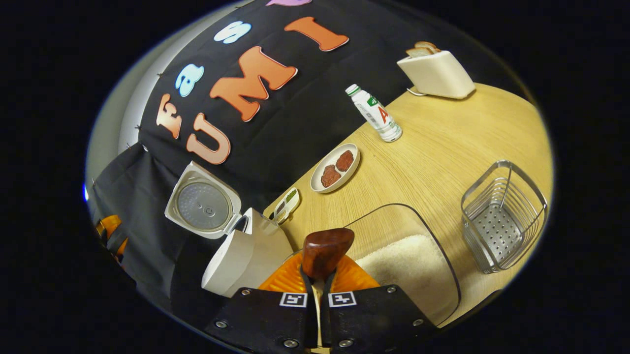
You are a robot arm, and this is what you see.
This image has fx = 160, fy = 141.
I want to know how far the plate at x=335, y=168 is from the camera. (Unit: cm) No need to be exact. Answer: Roughly 53 centimeters.
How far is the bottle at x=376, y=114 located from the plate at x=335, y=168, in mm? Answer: That's roughly 252 millimeters.
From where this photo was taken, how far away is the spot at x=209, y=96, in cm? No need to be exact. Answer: 56 centimeters from the camera.
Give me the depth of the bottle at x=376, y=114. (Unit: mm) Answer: The bottle at x=376, y=114 sits about 329 millimeters away.
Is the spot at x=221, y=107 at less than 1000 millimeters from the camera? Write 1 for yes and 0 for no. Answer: 1
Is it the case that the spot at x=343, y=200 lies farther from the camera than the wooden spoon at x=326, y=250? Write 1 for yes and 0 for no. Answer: 1
